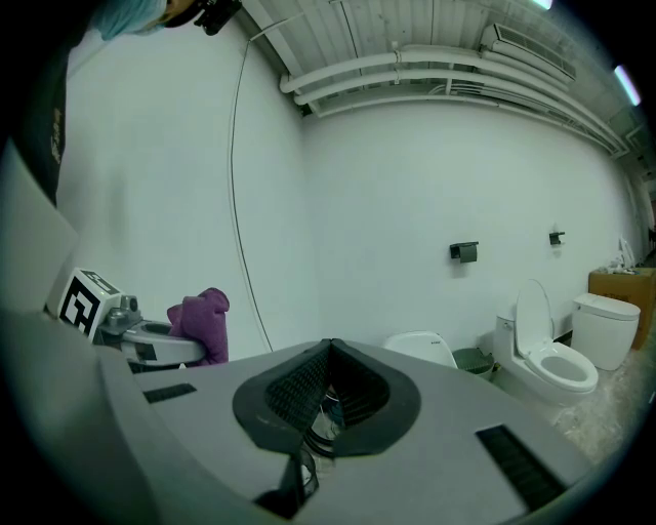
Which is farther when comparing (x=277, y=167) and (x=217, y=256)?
(x=277, y=167)

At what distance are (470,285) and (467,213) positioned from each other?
1.736 feet

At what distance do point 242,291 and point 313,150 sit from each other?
1.361 meters

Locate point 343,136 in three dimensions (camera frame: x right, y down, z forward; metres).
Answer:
(0.130, -1.121, 1.177)

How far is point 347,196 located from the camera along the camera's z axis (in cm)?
116.5

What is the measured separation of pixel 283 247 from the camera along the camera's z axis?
2.880ft

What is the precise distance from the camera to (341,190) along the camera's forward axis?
117.9 centimetres

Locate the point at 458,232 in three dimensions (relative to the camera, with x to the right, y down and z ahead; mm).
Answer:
(935, -208, 922)

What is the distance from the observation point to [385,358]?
7.6cm

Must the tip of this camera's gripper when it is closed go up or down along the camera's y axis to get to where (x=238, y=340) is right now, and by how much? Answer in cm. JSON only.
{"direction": "down", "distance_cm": 25.0}

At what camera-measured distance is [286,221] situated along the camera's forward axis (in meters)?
0.939

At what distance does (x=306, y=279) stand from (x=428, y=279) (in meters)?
0.875

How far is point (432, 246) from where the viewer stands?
0.984 metres

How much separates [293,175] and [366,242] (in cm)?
75.3

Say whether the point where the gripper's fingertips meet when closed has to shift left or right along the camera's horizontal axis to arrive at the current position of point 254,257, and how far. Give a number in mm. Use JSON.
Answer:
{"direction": "left", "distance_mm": 327}

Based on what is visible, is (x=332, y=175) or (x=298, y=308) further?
(x=332, y=175)

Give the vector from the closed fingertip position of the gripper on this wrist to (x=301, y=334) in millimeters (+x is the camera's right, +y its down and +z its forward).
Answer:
(-168, 416, 815)

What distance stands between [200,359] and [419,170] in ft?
4.803

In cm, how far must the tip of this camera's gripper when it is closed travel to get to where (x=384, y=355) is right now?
4.8

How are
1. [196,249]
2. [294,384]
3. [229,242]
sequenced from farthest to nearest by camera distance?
1. [229,242]
2. [196,249]
3. [294,384]

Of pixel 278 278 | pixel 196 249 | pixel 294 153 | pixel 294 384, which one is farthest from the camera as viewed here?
pixel 294 153

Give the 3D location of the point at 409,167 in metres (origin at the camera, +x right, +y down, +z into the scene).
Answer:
(0.623, -0.728, 1.023)

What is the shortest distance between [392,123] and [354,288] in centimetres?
148.0

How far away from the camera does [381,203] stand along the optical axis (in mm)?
1090

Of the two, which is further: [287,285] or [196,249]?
[287,285]

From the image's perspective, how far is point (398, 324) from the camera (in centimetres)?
104.9

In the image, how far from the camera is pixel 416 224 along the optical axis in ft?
3.333
